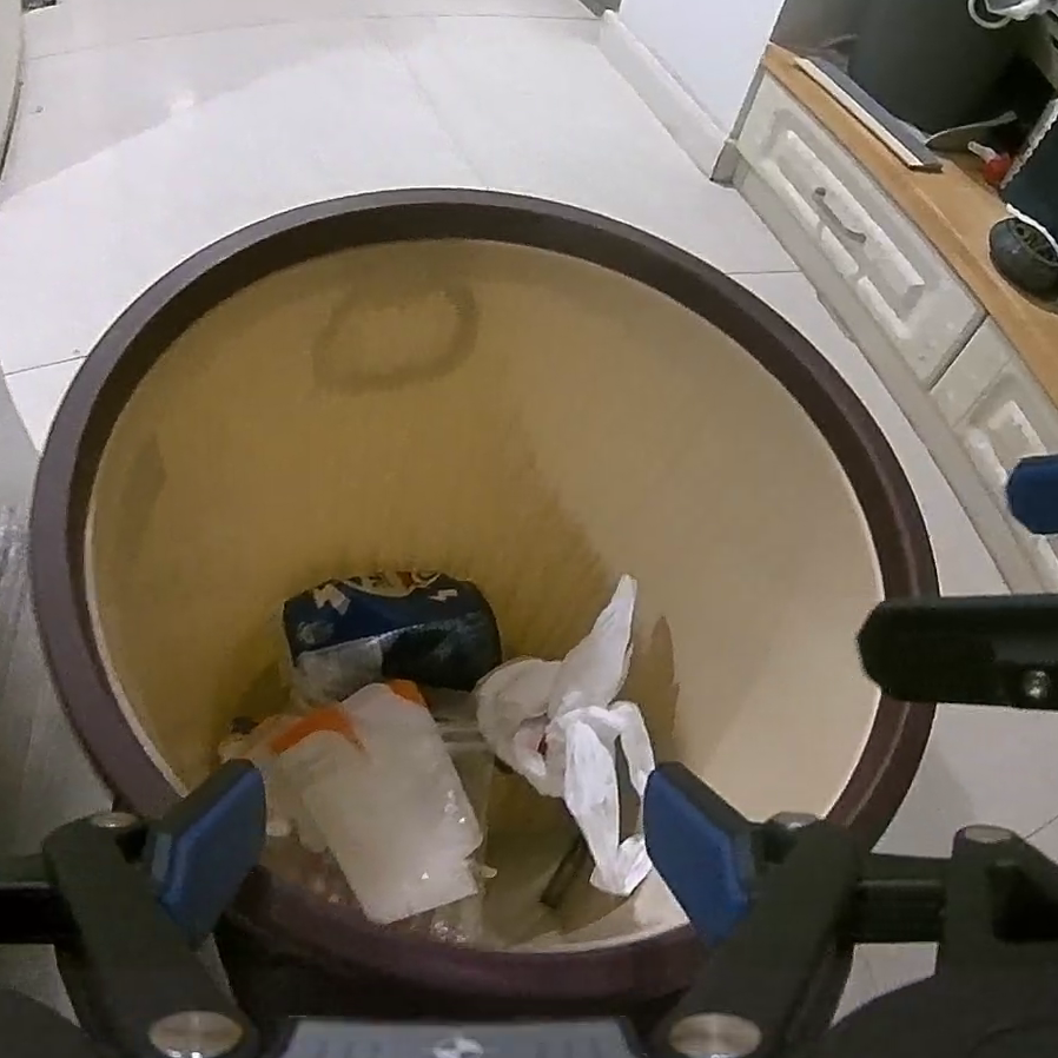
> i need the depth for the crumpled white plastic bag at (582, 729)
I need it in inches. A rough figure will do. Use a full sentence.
The crumpled white plastic bag at (582, 729) is at a depth of 13 in.
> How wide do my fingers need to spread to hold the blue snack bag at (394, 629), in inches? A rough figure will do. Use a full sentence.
Measured across, the blue snack bag at (394, 629) comes to 2 in.
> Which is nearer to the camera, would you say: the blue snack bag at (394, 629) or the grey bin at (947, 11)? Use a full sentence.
The blue snack bag at (394, 629) and the grey bin at (947, 11) differ in depth, and the closer of them is the blue snack bag.
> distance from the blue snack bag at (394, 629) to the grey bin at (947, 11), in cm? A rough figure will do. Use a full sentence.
The distance from the blue snack bag at (394, 629) to the grey bin at (947, 11) is 103 cm.
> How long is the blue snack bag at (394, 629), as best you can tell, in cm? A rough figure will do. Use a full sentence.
Measured along its longest side, the blue snack bag at (394, 629) is about 11 cm.
